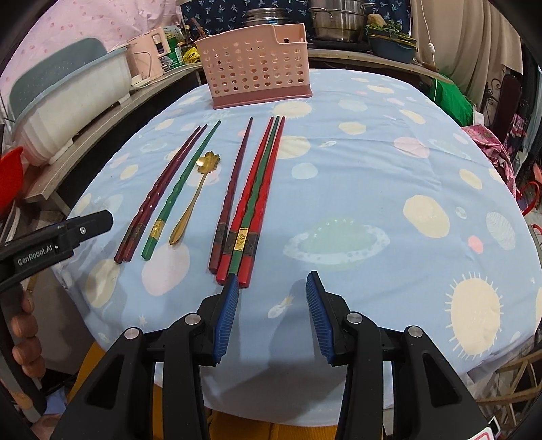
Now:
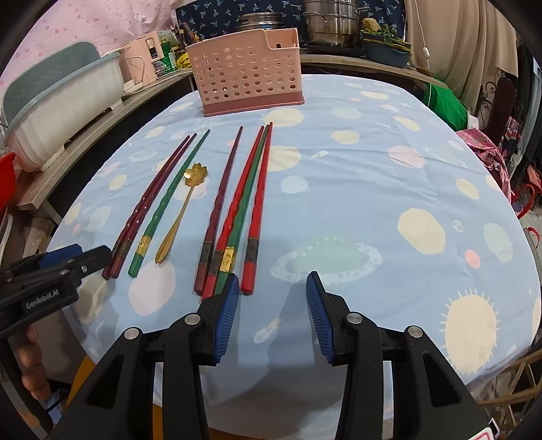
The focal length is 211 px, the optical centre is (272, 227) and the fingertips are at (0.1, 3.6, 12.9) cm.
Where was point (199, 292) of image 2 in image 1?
[214, 270]
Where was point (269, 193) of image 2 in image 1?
[281, 179]
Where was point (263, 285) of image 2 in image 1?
[276, 263]
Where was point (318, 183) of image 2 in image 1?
[327, 170]
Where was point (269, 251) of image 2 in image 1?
[281, 231]
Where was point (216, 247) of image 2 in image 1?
[230, 228]
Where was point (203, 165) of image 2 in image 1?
[216, 153]
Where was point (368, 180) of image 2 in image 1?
[375, 168]
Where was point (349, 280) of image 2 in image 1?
[358, 258]
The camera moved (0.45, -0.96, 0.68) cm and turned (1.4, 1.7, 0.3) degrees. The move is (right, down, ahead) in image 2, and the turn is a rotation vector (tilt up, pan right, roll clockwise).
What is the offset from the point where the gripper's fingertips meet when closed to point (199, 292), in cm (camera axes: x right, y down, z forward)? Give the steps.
In image 1: (214, 270)
Lens distortion: too large to triangulate
Depth: about 12.9 cm
Right of the camera: about -4.8 cm
Down from the camera: about 4.3 cm
Offset = (right, down, depth) - fingertips = (-4.8, 4.3, 12.9) - (0.1, 3.6, 12.9) = (-4.9, 0.7, 0.0) cm
Would the fingertips close on that exact spot? maybe
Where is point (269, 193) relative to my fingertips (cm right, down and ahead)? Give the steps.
In image 1: (281, 179)
Lens distortion: small
Without the rotation = (281, 179) rotated by (-1.4, -1.7, -0.3) degrees = (274, 184)
Shift in y = 184 - 193 = -9 px, too small to triangulate
Depth: about 18.2 cm
Right of the camera = (x - centre x) * depth / focal length = (269 - 272) * 18.2 / 211 = -0.3 cm
Down from the camera = (y - centre y) * depth / focal length = (193 - 227) * 18.2 / 211 = -2.9 cm
Offset = (right, down, depth) - fingertips = (-0.3, -2.9, 18.2) - (0.1, 3.6, 12.9) = (-0.4, -6.5, 5.3) cm
Would the fingertips close on that exact spot? no
